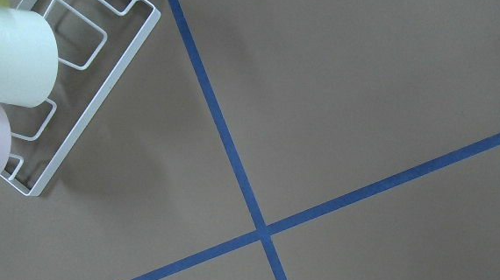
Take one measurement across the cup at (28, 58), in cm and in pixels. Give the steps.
Physical size ≈ 7.1 cm
Endpoints: (28, 11), (28, 106)
Size in pixels = 106 − 11 = 95 px
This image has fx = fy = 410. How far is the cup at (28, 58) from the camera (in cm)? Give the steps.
Depth = focal length × physical size / size in pixels = 410 × 7.1 / 95 = 30.6 cm
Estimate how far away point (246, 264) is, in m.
0.38
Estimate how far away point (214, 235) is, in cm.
38.6
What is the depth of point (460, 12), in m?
0.36
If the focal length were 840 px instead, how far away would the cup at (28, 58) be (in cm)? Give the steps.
Depth = focal length × physical size / size in pixels = 840 × 7.1 / 95 = 62.8 cm
